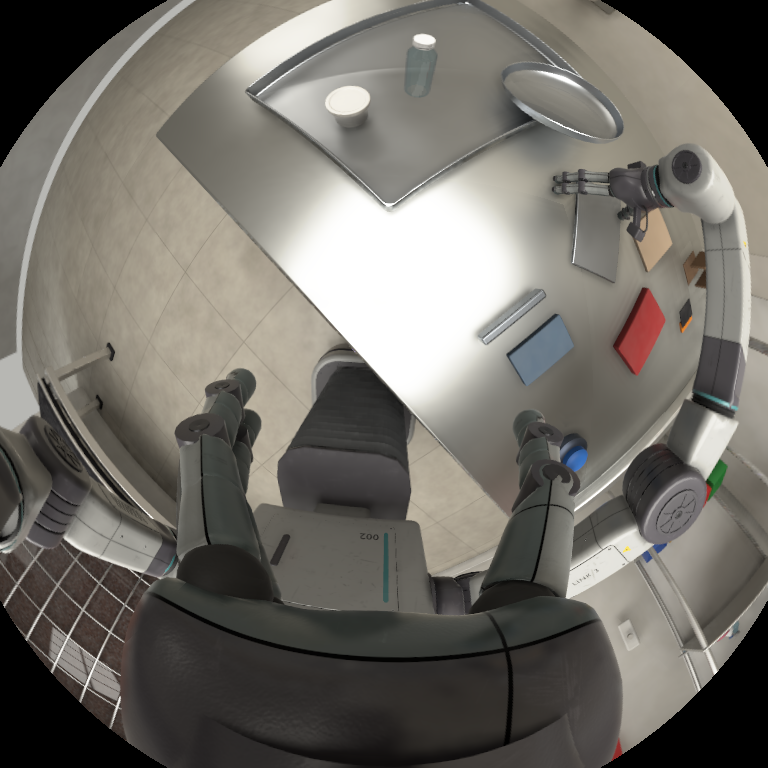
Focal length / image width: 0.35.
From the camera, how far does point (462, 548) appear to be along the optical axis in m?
1.94

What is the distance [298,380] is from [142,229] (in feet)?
5.13

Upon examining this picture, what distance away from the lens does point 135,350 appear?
133.4 centimetres

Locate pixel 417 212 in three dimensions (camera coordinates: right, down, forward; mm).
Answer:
(49, -251, 331)

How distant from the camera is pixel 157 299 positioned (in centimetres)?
120.7

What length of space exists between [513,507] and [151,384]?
2218 millimetres

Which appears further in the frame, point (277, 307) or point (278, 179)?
point (277, 307)

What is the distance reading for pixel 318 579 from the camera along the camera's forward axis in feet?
1.02

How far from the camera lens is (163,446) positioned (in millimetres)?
1639

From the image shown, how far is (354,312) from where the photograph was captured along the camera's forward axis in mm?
391

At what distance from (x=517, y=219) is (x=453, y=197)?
0.354 feet

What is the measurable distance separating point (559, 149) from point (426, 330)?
1.423 ft

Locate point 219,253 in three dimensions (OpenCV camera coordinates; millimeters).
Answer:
(-893, -708, 1128)

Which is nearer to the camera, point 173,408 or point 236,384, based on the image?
point 236,384

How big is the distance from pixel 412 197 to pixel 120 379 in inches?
98.12

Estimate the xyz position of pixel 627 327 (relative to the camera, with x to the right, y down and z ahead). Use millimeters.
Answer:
(482, -112, 361)

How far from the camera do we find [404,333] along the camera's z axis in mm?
401

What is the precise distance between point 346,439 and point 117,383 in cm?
232.8

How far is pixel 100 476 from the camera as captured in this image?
84.3 cm

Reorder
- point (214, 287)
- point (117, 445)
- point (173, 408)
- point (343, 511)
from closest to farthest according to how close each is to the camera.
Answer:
point (343, 511) → point (214, 287) → point (173, 408) → point (117, 445)

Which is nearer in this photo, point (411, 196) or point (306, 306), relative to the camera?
point (411, 196)

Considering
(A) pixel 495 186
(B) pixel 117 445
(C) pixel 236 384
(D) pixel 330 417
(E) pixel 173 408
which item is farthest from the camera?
(B) pixel 117 445

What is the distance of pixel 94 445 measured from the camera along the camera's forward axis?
2.958 ft
